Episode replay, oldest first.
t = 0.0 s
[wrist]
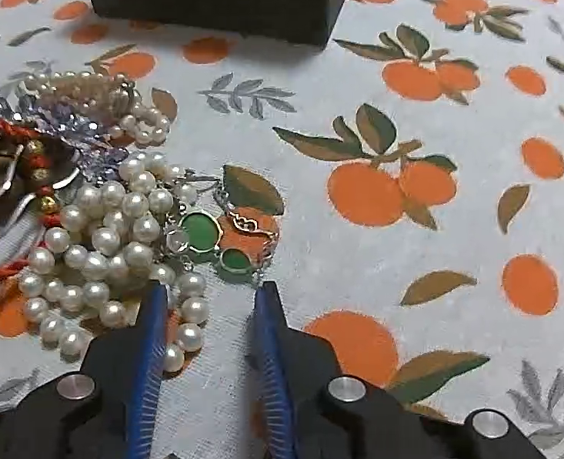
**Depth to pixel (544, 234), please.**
14.7 cm

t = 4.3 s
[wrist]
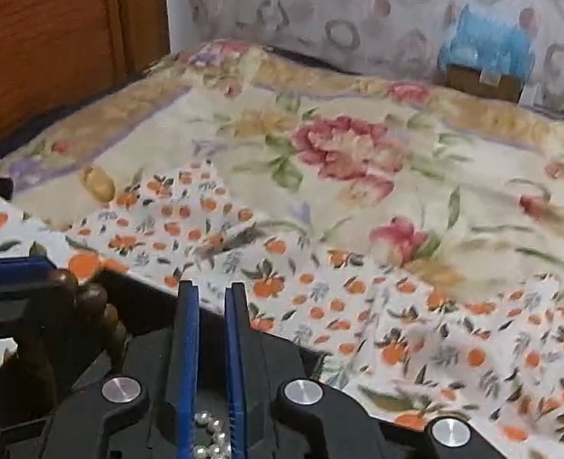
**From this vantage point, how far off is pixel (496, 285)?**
69.3 cm

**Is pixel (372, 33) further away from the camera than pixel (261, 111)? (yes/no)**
yes

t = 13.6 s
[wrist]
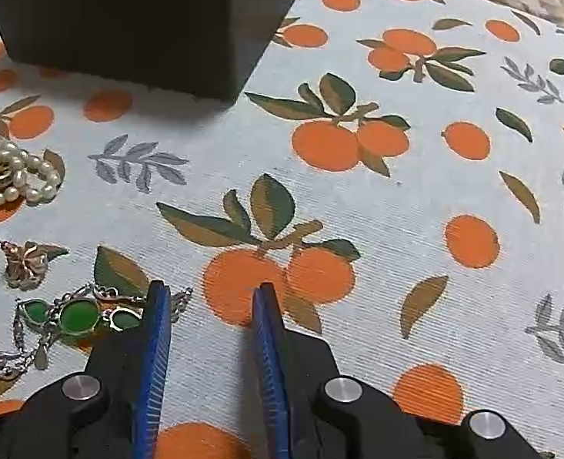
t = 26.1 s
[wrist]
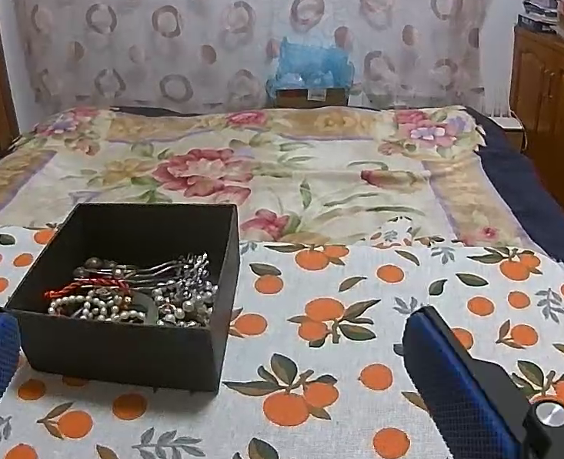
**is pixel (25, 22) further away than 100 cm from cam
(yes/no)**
yes

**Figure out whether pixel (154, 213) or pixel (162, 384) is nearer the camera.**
pixel (162, 384)

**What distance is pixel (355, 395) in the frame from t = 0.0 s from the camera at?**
8.1 cm

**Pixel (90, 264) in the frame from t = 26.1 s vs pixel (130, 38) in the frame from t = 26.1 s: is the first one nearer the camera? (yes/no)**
yes

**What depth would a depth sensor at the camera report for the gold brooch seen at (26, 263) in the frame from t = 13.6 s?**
13.6 cm

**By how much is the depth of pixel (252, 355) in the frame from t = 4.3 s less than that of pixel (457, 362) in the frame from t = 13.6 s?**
3.4 cm

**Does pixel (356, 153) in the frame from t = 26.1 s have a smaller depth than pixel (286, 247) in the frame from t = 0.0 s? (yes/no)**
no

